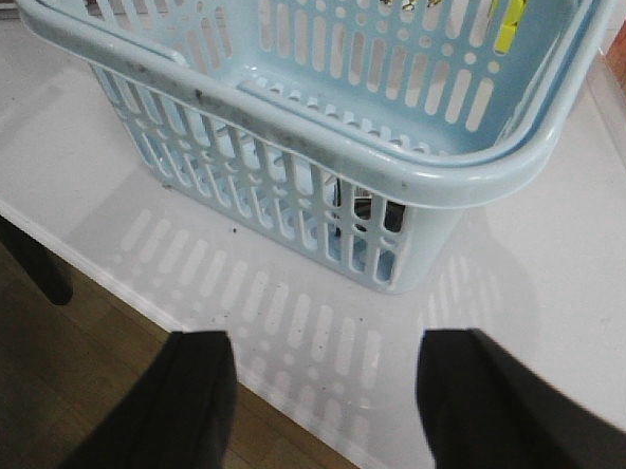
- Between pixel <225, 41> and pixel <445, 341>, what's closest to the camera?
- Closer: pixel <445, 341>
